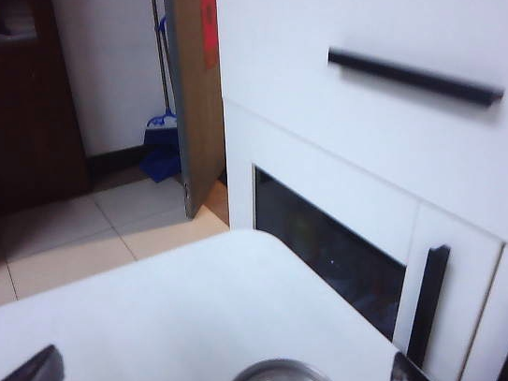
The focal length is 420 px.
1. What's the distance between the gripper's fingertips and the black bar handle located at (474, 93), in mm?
245 mm
